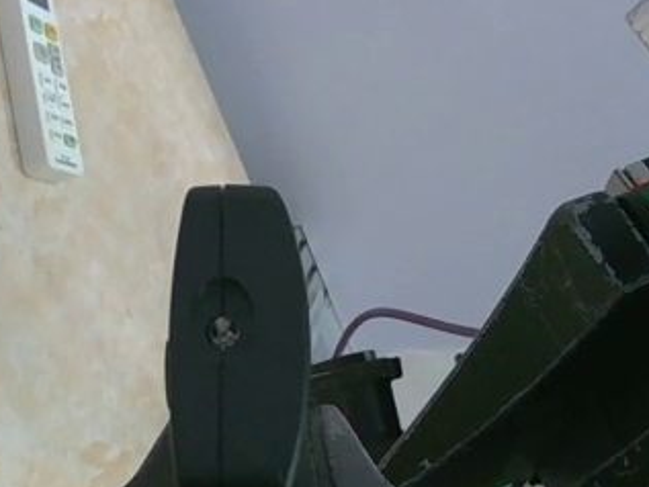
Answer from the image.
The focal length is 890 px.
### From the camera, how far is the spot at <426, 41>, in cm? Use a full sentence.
From the viewpoint of this photo, the spot at <426, 41> is 81.0 centimetres away.

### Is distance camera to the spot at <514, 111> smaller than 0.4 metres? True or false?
false

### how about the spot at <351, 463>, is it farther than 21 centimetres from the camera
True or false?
false

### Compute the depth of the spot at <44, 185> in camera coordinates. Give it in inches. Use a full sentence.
Along the camera's viewing axis, the spot at <44, 185> is 20.4 inches out.

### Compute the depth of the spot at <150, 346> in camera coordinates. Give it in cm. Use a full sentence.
The spot at <150, 346> has a depth from the camera of 58.0 centimetres.

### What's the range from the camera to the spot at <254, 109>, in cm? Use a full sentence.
The estimated depth of the spot at <254, 109> from the camera is 86.5 centimetres.

